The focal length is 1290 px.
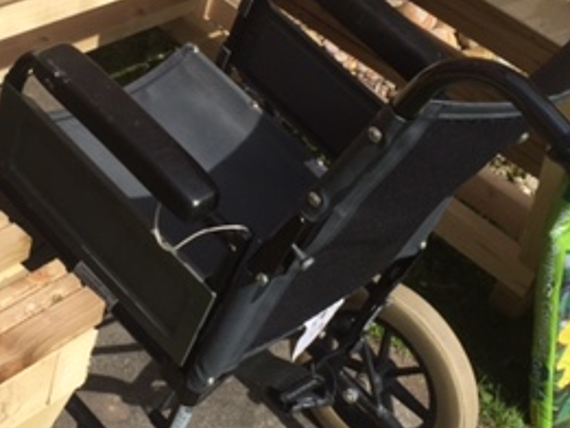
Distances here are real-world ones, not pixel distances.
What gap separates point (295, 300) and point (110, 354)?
36.0 inches

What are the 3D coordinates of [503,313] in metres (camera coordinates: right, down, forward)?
(0.51, 0.23, 3.14)

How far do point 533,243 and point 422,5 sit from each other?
0.65m

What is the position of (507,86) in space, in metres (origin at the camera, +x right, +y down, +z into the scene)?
(0.23, -0.13, 1.37)

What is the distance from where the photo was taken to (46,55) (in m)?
1.91

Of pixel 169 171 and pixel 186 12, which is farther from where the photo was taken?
pixel 186 12

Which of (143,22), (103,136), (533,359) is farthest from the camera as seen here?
(143,22)

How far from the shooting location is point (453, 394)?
256cm

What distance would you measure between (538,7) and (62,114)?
924mm

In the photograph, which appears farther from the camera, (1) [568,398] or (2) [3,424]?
(1) [568,398]

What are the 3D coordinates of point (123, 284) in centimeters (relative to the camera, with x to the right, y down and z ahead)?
(-26, 11, 205)

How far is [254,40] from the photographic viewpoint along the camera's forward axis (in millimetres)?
2410

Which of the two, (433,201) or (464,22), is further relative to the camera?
(464,22)

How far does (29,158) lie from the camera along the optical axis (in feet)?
6.93

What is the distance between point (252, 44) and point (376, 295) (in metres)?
0.53

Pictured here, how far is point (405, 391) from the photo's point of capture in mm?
2741

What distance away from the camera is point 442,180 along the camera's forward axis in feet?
6.05

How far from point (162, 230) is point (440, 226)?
3.41ft

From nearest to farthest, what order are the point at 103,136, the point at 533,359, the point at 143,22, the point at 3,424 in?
the point at 3,424, the point at 103,136, the point at 533,359, the point at 143,22

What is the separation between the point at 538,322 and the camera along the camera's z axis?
107 inches

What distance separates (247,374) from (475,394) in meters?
0.59

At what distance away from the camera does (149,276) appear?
1995 millimetres

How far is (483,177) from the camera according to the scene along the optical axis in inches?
121
